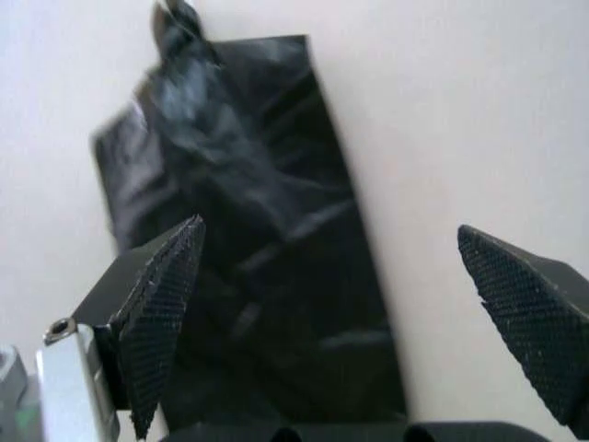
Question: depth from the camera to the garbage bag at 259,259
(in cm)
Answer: 37.8 cm

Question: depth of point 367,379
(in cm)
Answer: 36.3 cm

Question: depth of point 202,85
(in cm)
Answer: 35.9 cm

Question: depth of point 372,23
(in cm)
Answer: 35.0 cm

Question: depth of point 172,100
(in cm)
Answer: 36.3 cm

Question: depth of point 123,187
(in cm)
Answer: 39.5 cm

